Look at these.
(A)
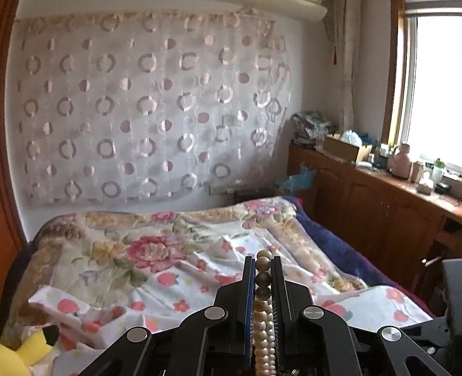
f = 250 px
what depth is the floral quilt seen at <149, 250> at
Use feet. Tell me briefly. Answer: Around 3.3 feet.
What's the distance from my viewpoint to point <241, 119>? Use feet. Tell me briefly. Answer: Roughly 6.6 feet from the viewpoint.
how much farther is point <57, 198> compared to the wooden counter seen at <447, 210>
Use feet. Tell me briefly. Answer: Close to 2.4 feet.
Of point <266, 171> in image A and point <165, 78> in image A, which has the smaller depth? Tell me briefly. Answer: Point <165, 78> in image A is the nearer one.
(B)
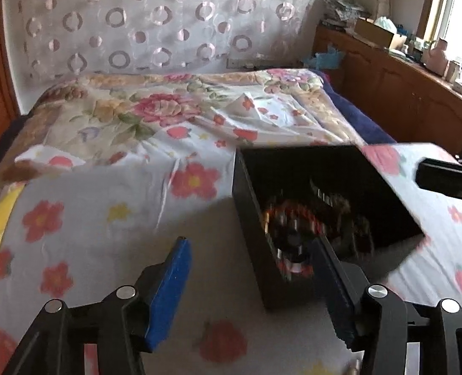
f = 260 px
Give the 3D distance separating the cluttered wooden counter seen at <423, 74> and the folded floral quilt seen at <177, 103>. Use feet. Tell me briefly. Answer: About 4.3 feet apart.
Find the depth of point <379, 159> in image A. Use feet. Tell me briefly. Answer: Looks like 5.4 feet.
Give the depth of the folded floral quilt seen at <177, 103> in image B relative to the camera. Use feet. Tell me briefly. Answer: 3.1 feet from the camera.
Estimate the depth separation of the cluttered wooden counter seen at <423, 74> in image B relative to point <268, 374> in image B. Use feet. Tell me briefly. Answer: Around 3.0 feet deeper.
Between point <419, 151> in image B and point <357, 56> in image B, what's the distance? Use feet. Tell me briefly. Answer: Around 5.0 feet.
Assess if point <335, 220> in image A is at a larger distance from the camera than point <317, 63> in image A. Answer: no
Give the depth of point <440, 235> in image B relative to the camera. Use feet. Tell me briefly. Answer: I'd say 0.7 feet.
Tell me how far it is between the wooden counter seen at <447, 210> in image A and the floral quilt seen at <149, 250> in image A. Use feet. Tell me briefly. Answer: Just about 4.8 feet.
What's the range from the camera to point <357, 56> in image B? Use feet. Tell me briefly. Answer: It's 4.9 feet away.
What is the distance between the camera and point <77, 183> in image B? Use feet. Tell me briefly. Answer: The depth is 0.8 feet.
